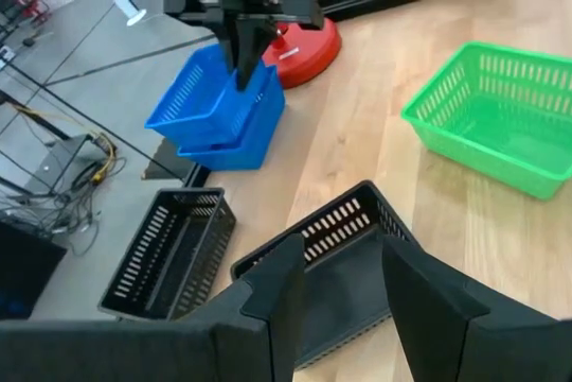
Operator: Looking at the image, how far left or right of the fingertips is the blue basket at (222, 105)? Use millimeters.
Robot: 114 millimeters left.
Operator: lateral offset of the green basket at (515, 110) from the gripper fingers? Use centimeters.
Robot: 19.2 centimeters right.
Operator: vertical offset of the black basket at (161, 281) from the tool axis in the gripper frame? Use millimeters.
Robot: 188 millimeters down.
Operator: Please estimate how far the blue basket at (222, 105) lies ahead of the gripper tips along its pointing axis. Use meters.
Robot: 0.300 meters.
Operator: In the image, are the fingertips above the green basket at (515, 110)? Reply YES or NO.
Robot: NO.
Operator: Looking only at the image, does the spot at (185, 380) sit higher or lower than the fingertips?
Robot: Lower.
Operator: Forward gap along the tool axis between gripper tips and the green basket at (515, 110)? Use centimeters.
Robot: 25.7 centimeters.
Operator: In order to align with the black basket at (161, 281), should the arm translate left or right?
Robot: Left.
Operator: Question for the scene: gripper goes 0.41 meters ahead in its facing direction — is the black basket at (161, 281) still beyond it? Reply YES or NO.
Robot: NO.
